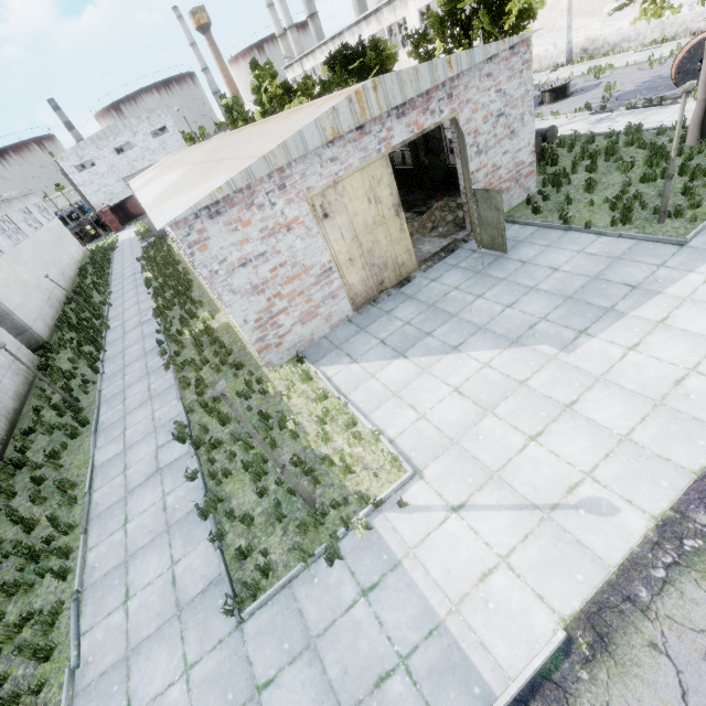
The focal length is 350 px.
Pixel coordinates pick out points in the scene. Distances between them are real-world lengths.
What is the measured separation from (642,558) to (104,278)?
36.4 m

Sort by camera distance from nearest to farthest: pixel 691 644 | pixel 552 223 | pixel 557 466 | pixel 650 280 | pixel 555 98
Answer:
1. pixel 691 644
2. pixel 557 466
3. pixel 650 280
4. pixel 552 223
5. pixel 555 98

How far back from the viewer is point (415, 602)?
5344mm

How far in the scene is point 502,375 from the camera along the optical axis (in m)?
7.94

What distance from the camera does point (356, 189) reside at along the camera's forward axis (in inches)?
405

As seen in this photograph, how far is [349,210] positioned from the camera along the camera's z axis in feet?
34.2

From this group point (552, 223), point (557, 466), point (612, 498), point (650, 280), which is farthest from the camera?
point (552, 223)

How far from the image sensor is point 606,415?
6.45 metres

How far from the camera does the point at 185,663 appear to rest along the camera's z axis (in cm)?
583

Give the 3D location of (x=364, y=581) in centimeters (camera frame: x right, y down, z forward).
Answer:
(19, 376, 580)

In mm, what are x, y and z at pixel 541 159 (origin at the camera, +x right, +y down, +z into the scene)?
(8625, -8878, 16188)

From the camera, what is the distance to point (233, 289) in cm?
964

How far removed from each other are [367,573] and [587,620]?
3.09 metres

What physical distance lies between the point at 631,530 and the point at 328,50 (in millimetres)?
66467

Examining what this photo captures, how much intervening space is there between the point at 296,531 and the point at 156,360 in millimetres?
11195

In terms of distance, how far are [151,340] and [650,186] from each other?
67.1 feet

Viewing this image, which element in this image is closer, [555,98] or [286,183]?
[286,183]

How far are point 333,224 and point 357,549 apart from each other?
8360mm

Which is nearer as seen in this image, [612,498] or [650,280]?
[612,498]

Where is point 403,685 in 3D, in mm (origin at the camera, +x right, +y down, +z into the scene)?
(669, 4435, 4707)

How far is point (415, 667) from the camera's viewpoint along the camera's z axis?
479cm

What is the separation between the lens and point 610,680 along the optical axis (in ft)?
13.5

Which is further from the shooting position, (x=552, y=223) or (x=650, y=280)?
(x=552, y=223)
